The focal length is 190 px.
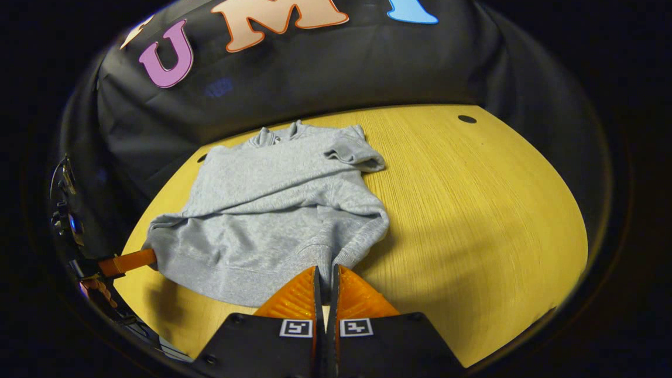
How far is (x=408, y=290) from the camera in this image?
0.491 feet

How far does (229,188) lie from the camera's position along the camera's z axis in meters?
0.283

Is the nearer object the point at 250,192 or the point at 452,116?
the point at 250,192

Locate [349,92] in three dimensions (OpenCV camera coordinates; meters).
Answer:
(0.043, -0.317, 0.480)

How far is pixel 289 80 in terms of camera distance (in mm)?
451

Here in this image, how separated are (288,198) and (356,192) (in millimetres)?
94

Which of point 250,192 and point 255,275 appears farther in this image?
point 250,192

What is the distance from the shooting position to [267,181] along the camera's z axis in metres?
0.283

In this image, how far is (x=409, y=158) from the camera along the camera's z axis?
11.94 inches

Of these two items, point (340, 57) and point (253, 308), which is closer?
point (253, 308)

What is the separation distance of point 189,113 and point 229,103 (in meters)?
0.175

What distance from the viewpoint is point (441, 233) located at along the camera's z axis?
7.43 inches

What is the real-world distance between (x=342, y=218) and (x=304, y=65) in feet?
1.605

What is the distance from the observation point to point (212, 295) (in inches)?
6.25

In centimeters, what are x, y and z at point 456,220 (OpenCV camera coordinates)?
(15.0, 4.3, 19.6)

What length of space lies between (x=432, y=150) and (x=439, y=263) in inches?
9.22

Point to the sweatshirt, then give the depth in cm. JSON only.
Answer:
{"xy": [281, 208], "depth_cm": 25.1}

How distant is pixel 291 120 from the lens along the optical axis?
0.547 meters
